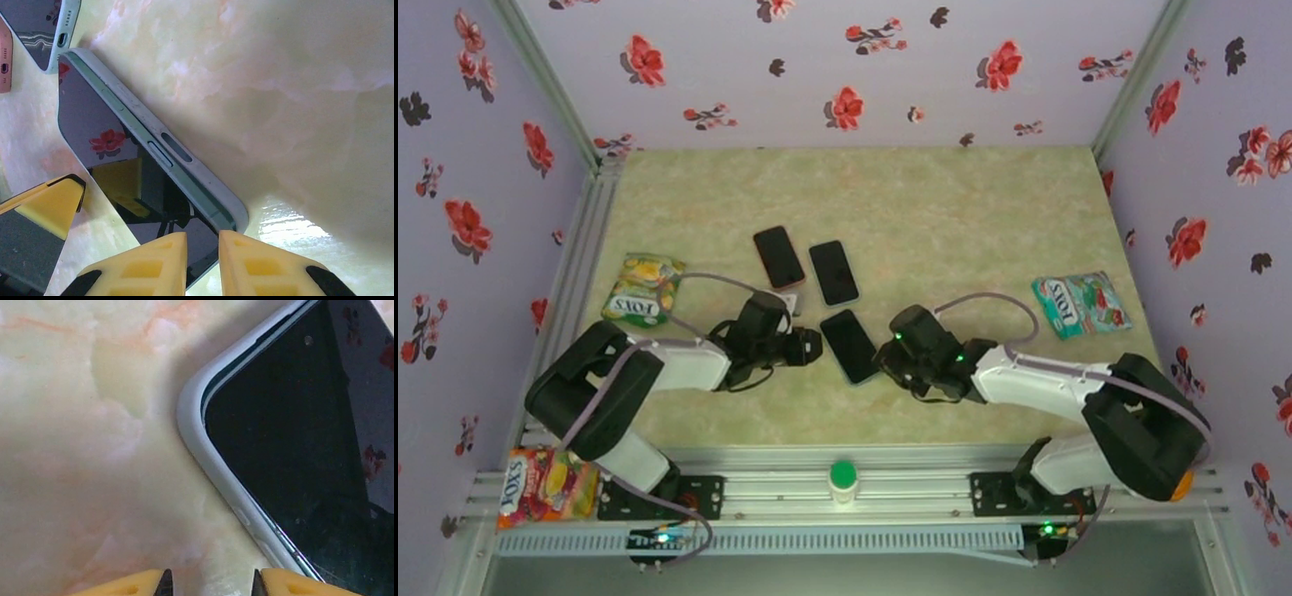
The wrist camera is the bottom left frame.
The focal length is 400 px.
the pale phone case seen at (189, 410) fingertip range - 3.7 cm
